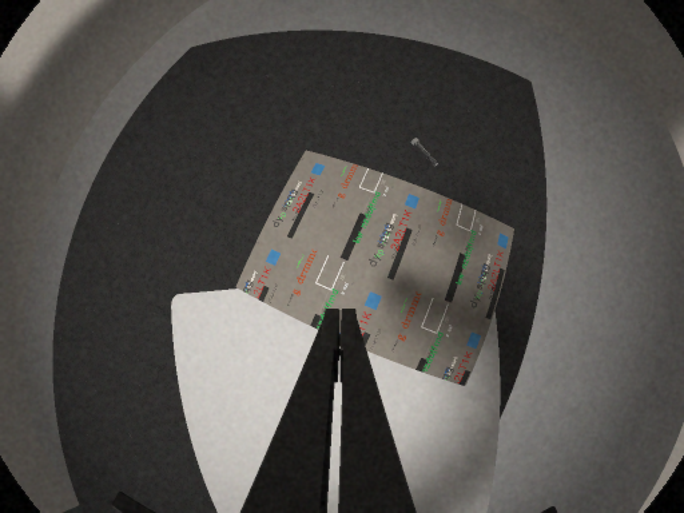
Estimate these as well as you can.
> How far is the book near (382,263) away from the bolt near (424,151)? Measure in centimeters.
14.3 centimeters
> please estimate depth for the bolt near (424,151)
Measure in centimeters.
25.5 centimeters
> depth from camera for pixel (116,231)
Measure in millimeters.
294 millimeters
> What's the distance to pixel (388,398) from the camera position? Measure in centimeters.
20.9 centimeters
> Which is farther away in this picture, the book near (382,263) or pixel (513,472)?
Pixel (513,472)
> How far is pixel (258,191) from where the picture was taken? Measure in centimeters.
27.2 centimeters
